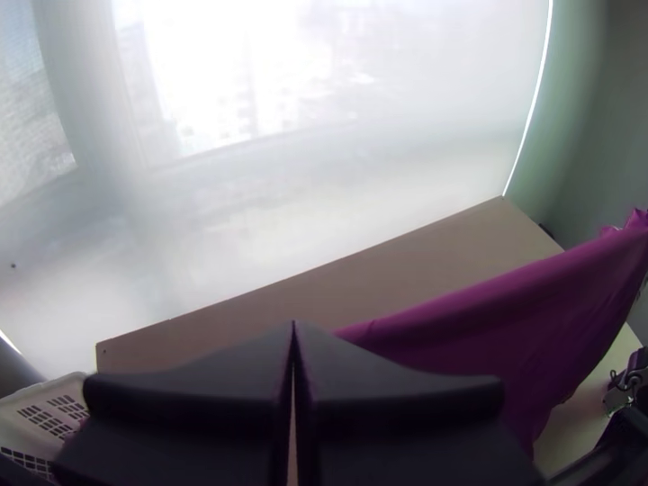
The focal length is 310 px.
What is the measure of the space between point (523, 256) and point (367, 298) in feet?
1.482

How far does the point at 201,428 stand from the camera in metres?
0.039

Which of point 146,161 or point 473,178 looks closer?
point 146,161

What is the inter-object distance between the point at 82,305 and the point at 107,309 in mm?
70

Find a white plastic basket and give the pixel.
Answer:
(14,417)

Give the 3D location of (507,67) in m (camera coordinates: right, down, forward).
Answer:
(0.554, -0.511, 0.691)

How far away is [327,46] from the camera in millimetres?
493

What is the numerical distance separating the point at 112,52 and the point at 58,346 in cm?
80.7

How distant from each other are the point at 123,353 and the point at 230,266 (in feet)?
1.089

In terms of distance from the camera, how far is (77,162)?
410 mm

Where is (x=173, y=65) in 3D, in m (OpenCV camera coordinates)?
(-0.236, -0.293, 0.401)

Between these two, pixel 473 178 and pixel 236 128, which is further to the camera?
pixel 473 178

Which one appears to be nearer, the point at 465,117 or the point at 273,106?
the point at 273,106

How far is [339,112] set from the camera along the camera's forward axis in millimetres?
598

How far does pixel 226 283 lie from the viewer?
0.759m

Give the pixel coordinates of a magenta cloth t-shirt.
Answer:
(529, 315)

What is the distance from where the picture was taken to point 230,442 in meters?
0.038

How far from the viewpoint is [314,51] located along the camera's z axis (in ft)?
1.614

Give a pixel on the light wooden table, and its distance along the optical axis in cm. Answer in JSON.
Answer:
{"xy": [402, 274], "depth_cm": 65.8}

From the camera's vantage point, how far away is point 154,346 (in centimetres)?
51.5
